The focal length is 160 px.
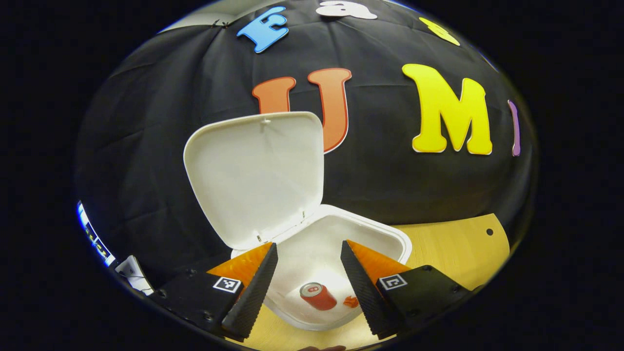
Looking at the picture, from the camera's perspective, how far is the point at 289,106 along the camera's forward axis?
40.2 centimetres

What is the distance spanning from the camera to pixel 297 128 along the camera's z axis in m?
0.20

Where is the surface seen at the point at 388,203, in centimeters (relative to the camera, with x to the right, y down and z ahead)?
(24.9, 8.4, 45.5)

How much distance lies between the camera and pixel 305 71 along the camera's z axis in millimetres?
352

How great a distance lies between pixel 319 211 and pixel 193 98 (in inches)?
27.05

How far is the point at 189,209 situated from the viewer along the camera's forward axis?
0.50m

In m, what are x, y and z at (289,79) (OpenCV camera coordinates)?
(-0.063, -0.338, 0.369)

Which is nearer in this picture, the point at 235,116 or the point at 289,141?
the point at 289,141

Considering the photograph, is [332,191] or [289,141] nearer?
[289,141]

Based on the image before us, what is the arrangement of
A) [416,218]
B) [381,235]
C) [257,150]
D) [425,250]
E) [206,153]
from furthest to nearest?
1. [416,218]
2. [425,250]
3. [381,235]
4. [257,150]
5. [206,153]

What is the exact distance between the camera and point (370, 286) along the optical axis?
62mm

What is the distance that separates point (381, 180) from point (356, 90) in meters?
0.30

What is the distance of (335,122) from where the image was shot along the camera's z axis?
0.39 meters

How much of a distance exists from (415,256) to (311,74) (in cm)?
72.1

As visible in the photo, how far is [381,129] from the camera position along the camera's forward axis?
1.186 feet

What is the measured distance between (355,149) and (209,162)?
35.9 centimetres

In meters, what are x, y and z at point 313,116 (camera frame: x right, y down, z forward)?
(0.003, -0.105, 0.212)

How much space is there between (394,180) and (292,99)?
39.7 centimetres

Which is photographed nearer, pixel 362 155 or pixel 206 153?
pixel 206 153

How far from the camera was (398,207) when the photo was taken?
460 millimetres

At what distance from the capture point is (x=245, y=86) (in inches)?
16.16

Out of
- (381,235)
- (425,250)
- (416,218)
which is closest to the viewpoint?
(381,235)

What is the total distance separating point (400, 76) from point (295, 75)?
11.88 inches
